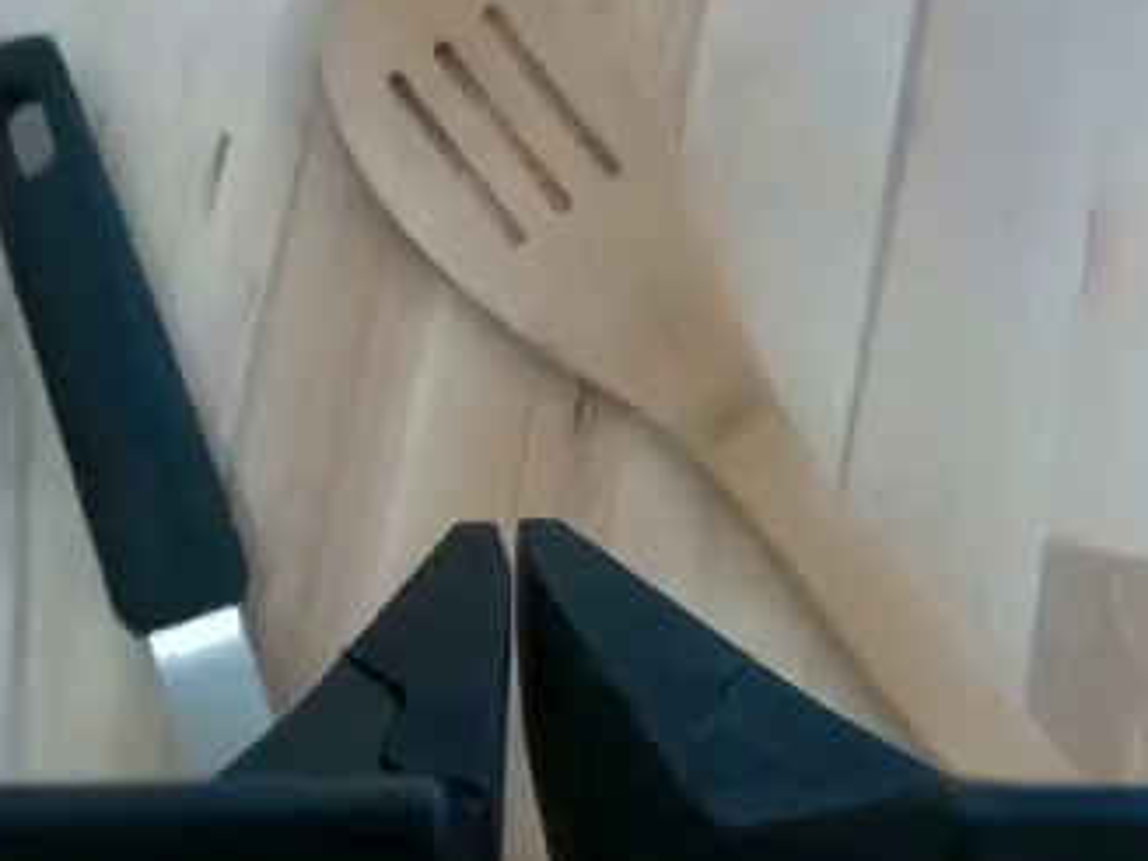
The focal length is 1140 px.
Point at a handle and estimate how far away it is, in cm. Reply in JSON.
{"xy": [152, 498], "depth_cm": 21.3}
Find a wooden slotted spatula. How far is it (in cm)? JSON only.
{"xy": [512, 138], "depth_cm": 23.5}
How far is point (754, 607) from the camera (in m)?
0.226
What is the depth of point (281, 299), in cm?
23.4
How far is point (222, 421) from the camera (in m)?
0.231
